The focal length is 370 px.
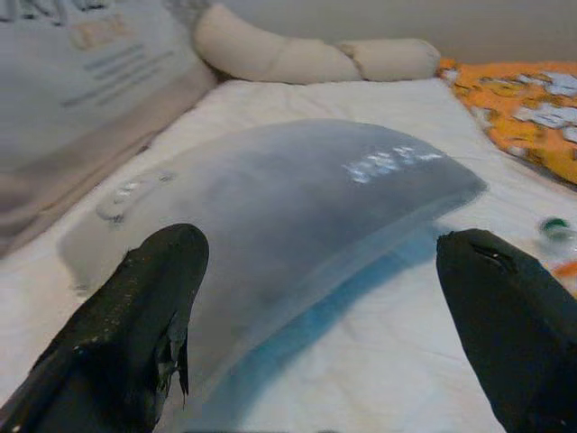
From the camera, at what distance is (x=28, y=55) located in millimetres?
535

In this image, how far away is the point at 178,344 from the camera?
84mm

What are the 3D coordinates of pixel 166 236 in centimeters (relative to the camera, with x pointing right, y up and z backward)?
(-3.1, -0.5, -9.1)

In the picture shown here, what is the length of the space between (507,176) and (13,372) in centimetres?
67.7

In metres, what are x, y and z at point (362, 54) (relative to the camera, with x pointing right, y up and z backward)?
(0.203, 0.464, -1.047)

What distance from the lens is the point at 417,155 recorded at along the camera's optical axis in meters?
0.382

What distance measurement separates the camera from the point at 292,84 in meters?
1.039

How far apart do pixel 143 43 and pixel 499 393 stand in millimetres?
907

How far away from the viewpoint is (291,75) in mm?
1039

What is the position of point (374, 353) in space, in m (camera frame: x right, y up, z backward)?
(0.076, -0.123, -0.337)

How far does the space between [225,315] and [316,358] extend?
13.4cm

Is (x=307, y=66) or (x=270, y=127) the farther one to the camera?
(x=307, y=66)

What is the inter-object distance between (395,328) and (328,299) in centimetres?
7.3

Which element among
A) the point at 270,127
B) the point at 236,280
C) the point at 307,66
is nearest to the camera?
the point at 236,280

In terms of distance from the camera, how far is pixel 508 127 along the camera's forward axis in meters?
0.723

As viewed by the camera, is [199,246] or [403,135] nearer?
[199,246]

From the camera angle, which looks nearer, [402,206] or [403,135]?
[402,206]

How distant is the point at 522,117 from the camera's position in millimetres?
764

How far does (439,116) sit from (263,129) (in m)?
0.565

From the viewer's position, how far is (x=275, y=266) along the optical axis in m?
0.265

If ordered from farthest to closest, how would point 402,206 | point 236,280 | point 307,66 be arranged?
point 307,66
point 402,206
point 236,280

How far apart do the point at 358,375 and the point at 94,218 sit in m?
0.270

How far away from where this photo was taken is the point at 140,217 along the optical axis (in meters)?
0.289
